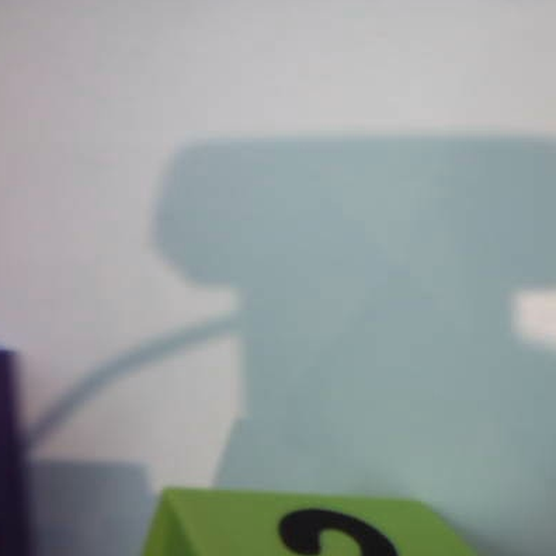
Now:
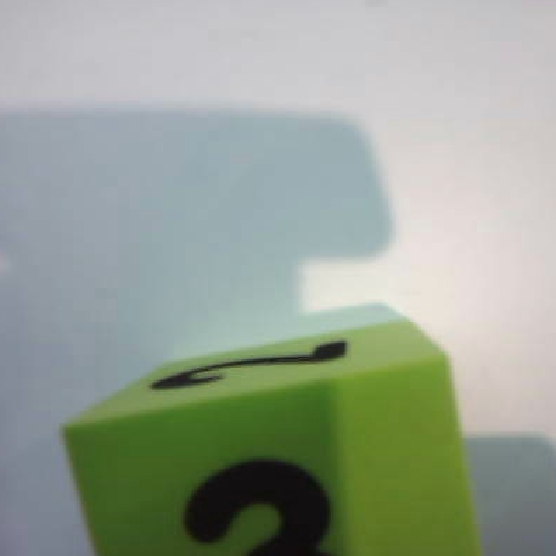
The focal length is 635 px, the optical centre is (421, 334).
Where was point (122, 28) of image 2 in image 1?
[276, 36]
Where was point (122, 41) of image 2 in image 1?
[275, 49]
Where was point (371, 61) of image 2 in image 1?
[528, 56]
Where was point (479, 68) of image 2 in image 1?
out of view
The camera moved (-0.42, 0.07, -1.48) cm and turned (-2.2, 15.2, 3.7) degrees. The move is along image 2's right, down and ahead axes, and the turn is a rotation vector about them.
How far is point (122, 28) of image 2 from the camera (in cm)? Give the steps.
Match in image 1: (276, 36)
Lens distortion: small
Corrected for the turn = (276, 36) rotated by (2.2, -15.2, -3.7) degrees = (54, -12)
Parallax in x = 54 − 122 = -68 px
Pixels from centre = 54 − 421 = -367 px
Depth = (focal length × move right − pixels from centre × move ahead) ÷ parallax = (635 × (-0.42) − (-367) × (-1.48)) ÷ (-68) = (-266.7 − 543.16) ÷ (-68) = -809.86 ÷ (-68) = 11.9 cm
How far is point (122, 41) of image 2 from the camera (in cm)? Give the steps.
Match in image 1: (275, 49)
Lens distortion: small
Corrected for the turn = (275, 49) rotated by (2.2, -15.2, -3.7) degrees = (54, 3)
Parallax in x = 54 − 122 = -68 px
Pixels from centre = 54 − 421 = -367 px
Depth = (focal length × move right − pixels from centre × move ahead) ÷ parallax = (635 × (-0.42) − (-367) × (-1.48)) ÷ (-68) = (-266.7 − 543.16) ÷ (-68) = -809.86 ÷ (-68) = 11.9 cm
